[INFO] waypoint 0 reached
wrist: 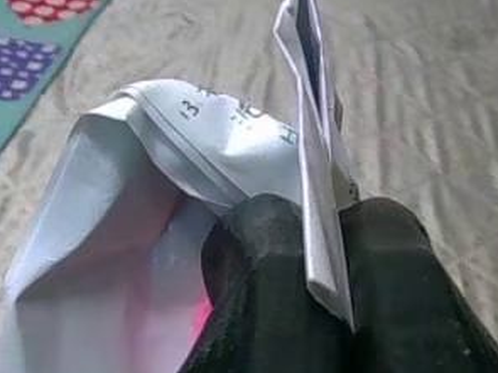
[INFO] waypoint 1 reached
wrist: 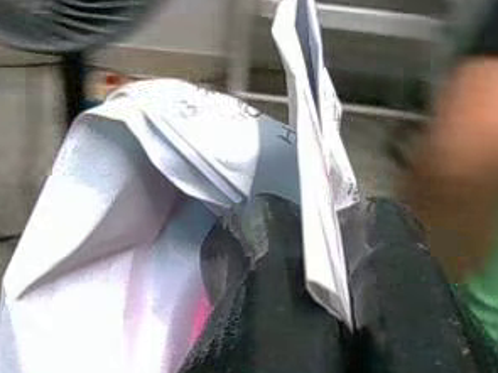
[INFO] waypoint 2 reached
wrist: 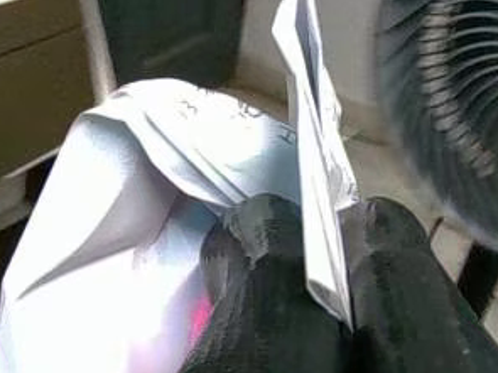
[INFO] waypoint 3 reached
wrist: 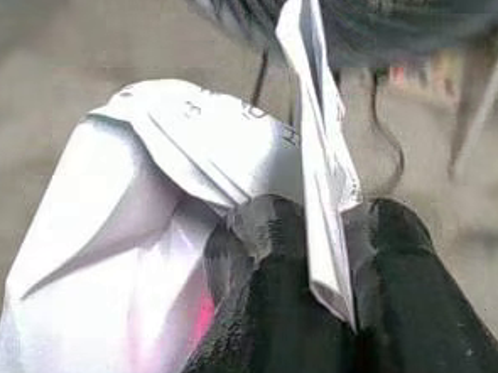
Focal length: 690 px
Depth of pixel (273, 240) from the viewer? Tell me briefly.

Somewhere near 0.078 m.

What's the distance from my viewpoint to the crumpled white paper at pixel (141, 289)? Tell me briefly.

About 0.109 m.

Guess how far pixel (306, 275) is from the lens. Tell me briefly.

Estimated at 0.070 m.

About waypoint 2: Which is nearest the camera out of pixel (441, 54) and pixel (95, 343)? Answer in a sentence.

That would be pixel (95, 343).

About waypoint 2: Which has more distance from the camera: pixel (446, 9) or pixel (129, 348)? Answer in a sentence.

My answer is pixel (446, 9).

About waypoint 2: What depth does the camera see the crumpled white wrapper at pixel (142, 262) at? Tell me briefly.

Roughly 0.120 m.

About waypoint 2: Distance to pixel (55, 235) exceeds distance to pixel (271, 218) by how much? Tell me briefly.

Something like 0.032 m.

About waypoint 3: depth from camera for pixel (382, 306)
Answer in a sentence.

It's 0.067 m away.

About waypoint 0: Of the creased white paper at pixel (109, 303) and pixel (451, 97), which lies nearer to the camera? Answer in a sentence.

Pretty sure it's the creased white paper at pixel (109, 303).

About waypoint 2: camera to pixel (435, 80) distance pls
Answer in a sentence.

Pixel (435, 80) sits about 0.430 m away.

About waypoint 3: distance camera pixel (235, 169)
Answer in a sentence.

Its depth is about 0.103 m.

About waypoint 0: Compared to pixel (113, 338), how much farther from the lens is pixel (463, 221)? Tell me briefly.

0.557 m, approximately.

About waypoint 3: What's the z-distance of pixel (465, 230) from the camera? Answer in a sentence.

It's roughly 1.023 m from the lens.

